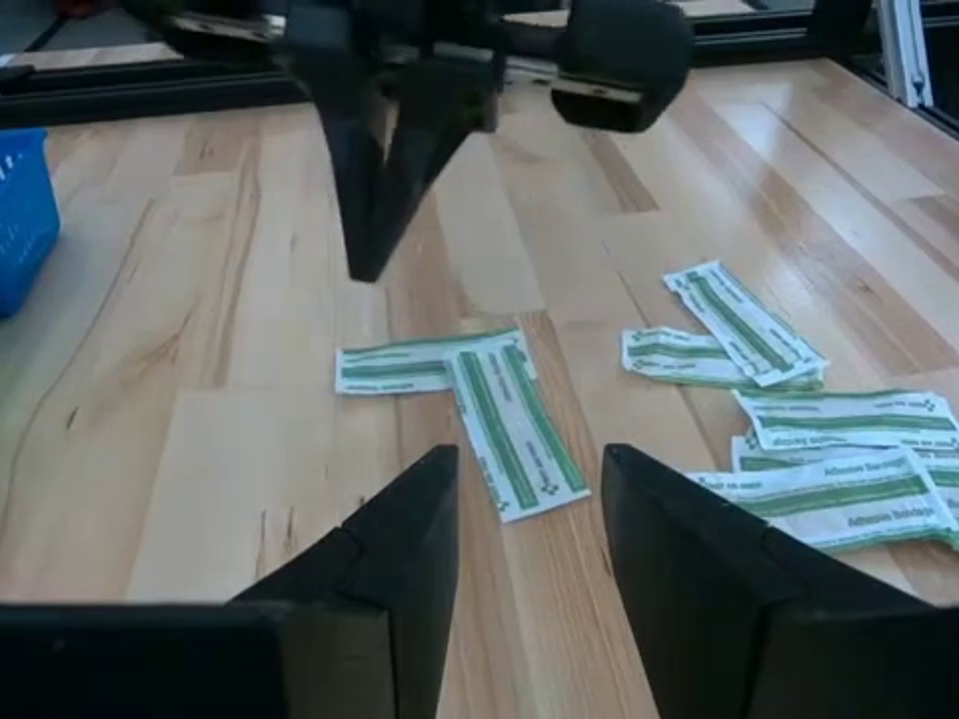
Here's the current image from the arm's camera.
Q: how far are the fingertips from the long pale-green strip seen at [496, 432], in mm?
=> 156 mm
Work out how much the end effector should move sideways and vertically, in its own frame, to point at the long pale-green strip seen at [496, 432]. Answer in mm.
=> left: 2 mm, down: 61 mm
